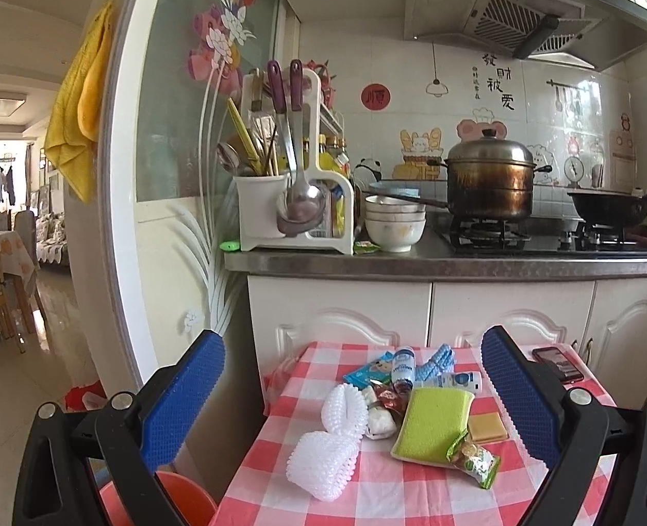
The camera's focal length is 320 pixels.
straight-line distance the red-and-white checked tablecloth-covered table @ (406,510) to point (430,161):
932 millimeters
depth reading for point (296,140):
548 millimeters
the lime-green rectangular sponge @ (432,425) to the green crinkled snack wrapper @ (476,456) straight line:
78 millimeters
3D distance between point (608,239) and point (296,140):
905 millimeters
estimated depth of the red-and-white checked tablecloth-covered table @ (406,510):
274 millimeters
